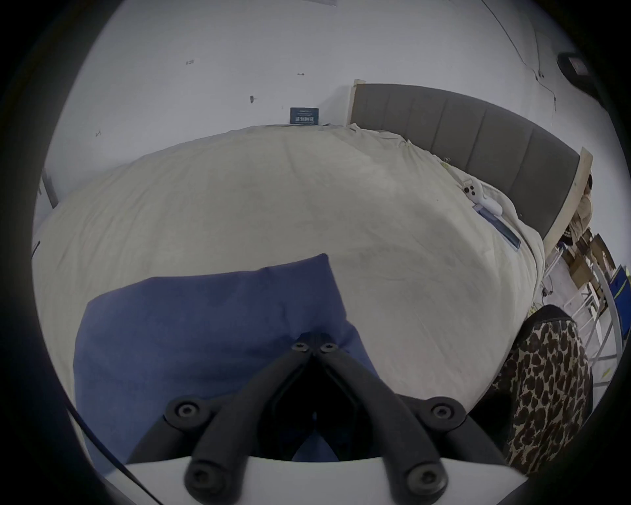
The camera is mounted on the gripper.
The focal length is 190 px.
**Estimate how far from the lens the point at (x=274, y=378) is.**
About 6.4cm

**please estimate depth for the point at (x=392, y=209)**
About 27.2cm

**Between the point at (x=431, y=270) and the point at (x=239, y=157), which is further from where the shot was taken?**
The point at (x=239, y=157)

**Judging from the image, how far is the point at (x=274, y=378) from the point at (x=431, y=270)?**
About 20.0cm

